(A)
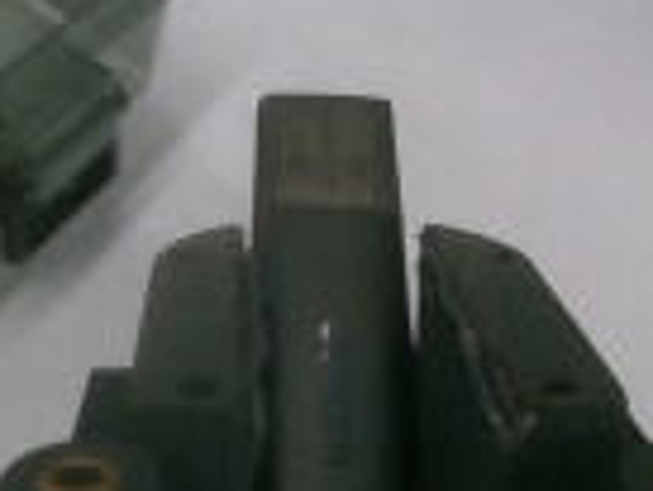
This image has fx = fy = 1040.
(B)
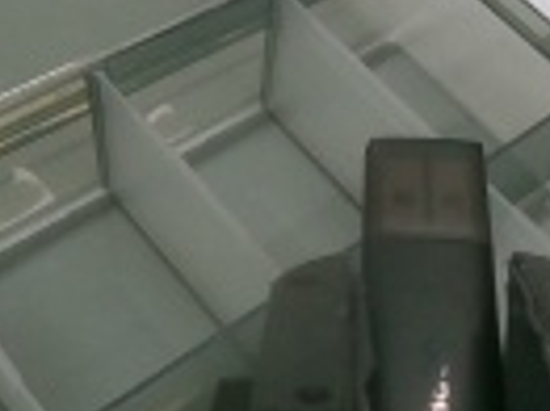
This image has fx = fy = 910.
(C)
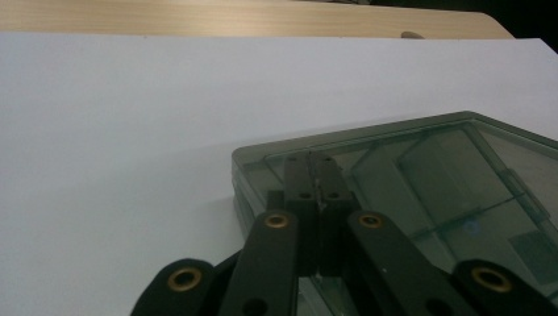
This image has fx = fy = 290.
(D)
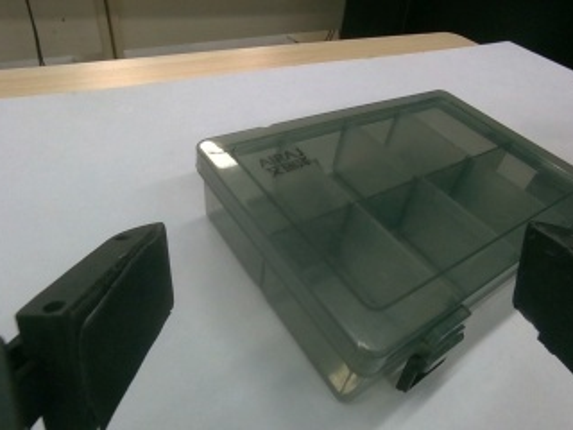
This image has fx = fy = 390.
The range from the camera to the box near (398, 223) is 226 millimetres.
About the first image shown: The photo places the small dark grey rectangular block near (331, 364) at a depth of 99 millimetres.
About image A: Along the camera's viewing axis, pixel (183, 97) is 209 millimetres out.
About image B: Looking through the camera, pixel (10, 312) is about 206 millimetres away.
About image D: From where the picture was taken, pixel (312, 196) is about 181 millimetres away.
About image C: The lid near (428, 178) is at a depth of 192 millimetres.
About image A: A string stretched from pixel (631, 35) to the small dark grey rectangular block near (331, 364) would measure 185 millimetres.
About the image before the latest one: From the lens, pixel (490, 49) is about 401 millimetres away.
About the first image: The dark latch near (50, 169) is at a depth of 159 millimetres.
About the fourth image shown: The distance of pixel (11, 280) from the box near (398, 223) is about 197 millimetres.
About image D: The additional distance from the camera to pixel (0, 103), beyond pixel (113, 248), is 199 millimetres.
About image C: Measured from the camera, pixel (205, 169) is 195 millimetres away.
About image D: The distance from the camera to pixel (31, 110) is 276 millimetres.
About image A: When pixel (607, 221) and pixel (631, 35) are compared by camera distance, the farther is pixel (631, 35).
